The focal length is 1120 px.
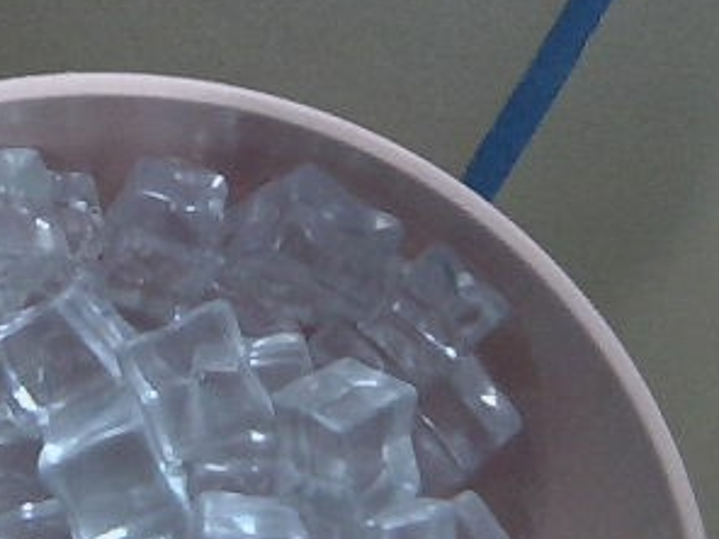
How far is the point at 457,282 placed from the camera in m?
0.210

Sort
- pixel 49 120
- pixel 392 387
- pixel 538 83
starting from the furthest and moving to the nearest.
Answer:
pixel 538 83, pixel 392 387, pixel 49 120

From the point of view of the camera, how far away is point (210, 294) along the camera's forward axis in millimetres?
218

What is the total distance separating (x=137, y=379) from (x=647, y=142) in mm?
147

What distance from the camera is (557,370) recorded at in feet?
0.678

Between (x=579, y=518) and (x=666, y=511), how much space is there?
0.101ft

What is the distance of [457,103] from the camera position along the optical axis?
0.279 meters

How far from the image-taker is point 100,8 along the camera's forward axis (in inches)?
10.18

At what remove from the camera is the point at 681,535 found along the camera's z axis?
0.196m

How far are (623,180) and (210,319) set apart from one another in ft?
0.407

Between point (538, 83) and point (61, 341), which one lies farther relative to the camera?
point (538, 83)

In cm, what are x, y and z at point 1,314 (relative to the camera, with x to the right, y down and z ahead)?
(-6.7, 0.9, 20.8)

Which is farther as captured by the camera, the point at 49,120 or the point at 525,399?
the point at 525,399

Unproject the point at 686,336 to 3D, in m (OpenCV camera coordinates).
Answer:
(0.081, 0.016, 0.298)

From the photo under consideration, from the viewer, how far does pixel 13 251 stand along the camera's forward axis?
0.202m

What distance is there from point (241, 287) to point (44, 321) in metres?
0.038

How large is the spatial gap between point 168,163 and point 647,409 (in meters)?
0.094

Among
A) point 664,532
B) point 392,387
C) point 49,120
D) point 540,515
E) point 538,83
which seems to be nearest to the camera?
point 49,120

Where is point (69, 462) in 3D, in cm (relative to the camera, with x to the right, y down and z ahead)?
(-5.4, 3.6, 20.8)

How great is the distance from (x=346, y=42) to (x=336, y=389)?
0.093 meters

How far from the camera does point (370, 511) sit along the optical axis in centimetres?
22.3

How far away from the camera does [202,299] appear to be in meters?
0.218

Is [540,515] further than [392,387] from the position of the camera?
Yes
